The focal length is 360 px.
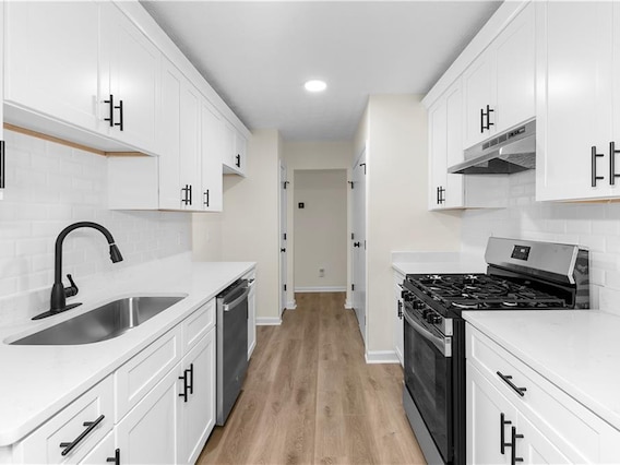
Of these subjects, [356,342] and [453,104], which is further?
[356,342]

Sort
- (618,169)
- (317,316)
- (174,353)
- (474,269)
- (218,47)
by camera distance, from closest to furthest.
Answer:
(618,169)
(174,353)
(218,47)
(474,269)
(317,316)

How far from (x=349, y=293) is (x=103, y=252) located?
3884mm

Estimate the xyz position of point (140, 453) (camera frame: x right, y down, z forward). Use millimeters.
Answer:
(-612, 800, 1330)

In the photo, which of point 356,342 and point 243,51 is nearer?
point 243,51

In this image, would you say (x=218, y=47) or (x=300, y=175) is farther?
(x=300, y=175)

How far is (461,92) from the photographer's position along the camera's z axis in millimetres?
2506

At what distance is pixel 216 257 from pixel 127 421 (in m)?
3.11

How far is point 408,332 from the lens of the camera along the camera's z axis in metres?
2.31

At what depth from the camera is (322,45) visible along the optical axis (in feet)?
7.90

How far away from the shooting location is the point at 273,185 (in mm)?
4536

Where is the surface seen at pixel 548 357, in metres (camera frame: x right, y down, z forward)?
(0.72, 0.37, 1.05)

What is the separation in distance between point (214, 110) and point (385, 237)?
1909 millimetres

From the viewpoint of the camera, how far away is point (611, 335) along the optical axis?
4.10ft

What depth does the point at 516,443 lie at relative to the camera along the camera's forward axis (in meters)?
1.18

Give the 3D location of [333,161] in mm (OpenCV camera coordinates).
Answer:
(358, -1068, 5369)

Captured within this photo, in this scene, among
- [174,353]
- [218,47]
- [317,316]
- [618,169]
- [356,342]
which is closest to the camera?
[618,169]

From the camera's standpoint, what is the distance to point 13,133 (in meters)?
1.52

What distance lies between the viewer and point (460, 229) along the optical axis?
3.34 m

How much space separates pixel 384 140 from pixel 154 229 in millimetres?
2123

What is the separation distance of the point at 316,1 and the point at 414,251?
2.21 m

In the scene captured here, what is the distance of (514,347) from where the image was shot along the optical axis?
1.16m

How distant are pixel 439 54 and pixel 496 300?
180 centimetres
